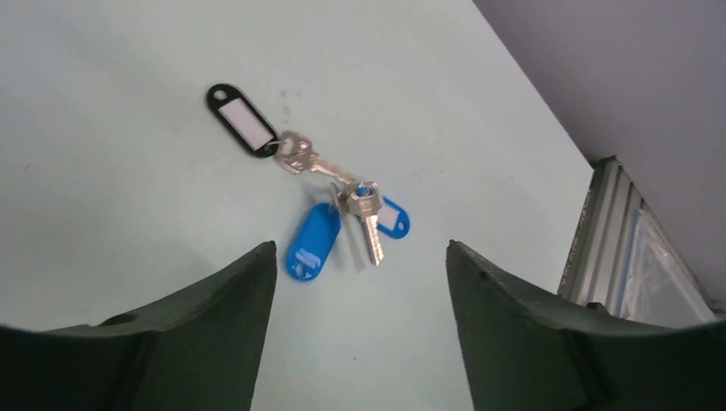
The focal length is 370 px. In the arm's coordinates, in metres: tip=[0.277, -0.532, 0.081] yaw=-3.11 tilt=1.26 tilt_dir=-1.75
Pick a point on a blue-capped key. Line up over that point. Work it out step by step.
Blue-capped key: pixel (313, 243)
Going straight down, the gripper lands at: (298, 273)
Gap right in the picture ≈ 0.008 m
Gap up in the picture ≈ 0.017 m
Picture right, in the arm's axes = (cos(yaw), sin(yaw)) = (cos(-3.11), sin(-3.11)) = (-1.000, -0.032)
Picture up, in the arm's axes = (-sin(yaw), cos(yaw)) = (0.032, -1.000)
Move = gap right · picture right + gap up · picture up = 0.008 · (-1.000, -0.032) + 0.017 · (0.032, -1.000) = (-0.007, -0.017) m
New position = tip + move = (0.277, -0.532) + (-0.007, -0.017) = (0.270, -0.549) m
Length of the move = √((-0.007)² + (-0.017)²) = 0.018 m
Lined up to begin with (within 0.02 m)? 0.018 < 0.02, so yes
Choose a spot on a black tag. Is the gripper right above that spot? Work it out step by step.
Black tag: pixel (230, 106)
Going straight down, the gripper lands at: (298, 273)
Gap right in the picture ≈ -0.046 m
Gap up in the picture ≈ 0.088 m
Picture right, in the arm's axes = (cos(yaw), sin(yaw)) = (cos(-3.11), sin(-3.11)) = (-1.000, -0.032)
Picture up, in the arm's axes = (-sin(yaw), cos(yaw)) = (0.032, -1.000)
Move = gap right · picture right + gap up · picture up = -0.046 · (-1.000, -0.032) + 0.088 · (0.032, -1.000) = (0.049, -0.087) m
New position = tip + move = (0.277, -0.532) + (0.049, -0.087) = (0.326, -0.619) m
Length of the move = √(0.049² + (-0.087)²) = 0.100 m
Lined up (within 0.02 m)? 0.100 ≥ 0.02, so no
